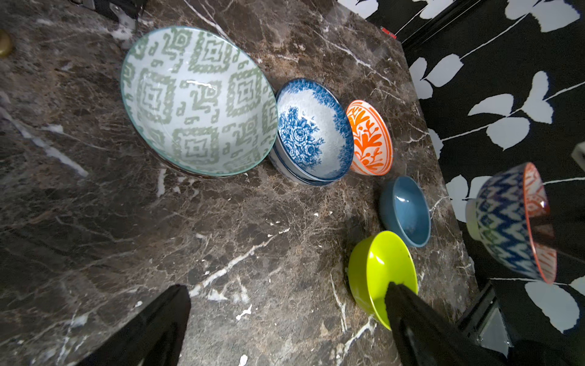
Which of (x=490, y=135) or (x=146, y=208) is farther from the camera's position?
(x=490, y=135)

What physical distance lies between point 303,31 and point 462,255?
2.035 feet

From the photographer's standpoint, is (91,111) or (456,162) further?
(456,162)

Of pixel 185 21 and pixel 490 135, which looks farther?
pixel 490 135

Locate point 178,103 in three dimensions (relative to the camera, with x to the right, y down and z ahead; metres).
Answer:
(-0.100, -0.063, 0.188)

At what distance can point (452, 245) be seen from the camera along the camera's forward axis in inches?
19.79

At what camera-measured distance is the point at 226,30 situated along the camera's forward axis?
0.28m

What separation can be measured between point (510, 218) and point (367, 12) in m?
0.59

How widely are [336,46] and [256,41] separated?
0.20 metres

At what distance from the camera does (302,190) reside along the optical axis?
28.8 centimetres

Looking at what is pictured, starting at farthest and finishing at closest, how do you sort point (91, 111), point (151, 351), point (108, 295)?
point (91, 111), point (108, 295), point (151, 351)

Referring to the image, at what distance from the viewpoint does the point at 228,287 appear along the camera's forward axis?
0.20 m

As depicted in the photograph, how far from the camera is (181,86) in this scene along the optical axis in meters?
0.19

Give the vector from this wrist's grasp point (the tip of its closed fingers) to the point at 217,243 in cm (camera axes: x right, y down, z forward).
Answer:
(-7.1, 1.3, 11.4)

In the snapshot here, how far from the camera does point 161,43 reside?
0.16 meters

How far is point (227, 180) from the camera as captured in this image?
232 millimetres

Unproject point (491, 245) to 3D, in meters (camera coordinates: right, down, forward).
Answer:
(0.210, 0.065, 0.211)

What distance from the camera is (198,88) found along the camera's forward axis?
19.9 cm

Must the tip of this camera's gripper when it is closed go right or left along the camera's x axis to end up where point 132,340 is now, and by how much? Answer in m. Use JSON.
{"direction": "left", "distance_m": 0.048}

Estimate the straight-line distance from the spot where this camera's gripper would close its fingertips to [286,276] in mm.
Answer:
158

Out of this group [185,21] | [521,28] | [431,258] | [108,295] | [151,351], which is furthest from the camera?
[521,28]

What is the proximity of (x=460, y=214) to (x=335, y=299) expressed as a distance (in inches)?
22.55

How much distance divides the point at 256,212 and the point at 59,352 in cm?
17.2

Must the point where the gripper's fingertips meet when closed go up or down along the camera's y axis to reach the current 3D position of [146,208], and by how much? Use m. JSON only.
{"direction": "up", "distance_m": 0.025}

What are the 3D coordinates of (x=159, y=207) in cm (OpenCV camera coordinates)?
(-11.8, 2.6, 19.0)

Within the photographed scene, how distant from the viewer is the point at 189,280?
188mm

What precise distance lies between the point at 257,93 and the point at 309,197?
15.0 centimetres
